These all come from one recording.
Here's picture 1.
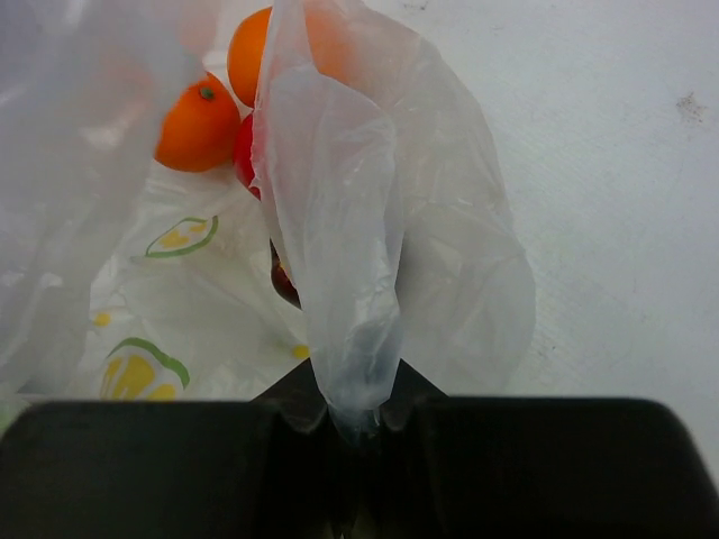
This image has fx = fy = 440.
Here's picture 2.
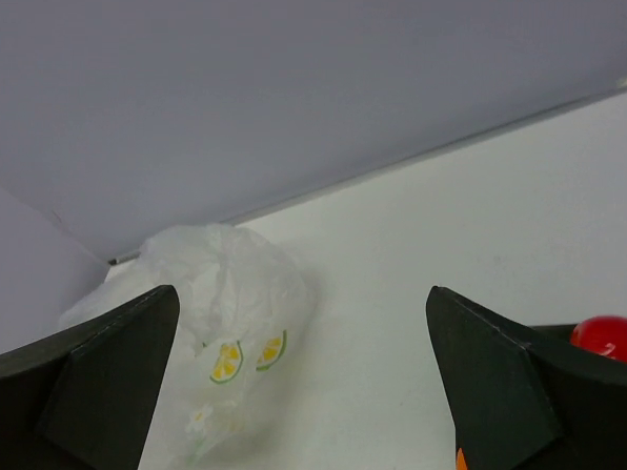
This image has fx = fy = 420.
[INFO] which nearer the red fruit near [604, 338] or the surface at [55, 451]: the surface at [55, 451]
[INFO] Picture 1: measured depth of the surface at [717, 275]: 24 cm
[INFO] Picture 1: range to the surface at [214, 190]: 33 cm
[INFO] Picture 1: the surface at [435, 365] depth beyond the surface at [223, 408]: 22 cm
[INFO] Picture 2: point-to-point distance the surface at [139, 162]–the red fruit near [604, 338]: 79 cm
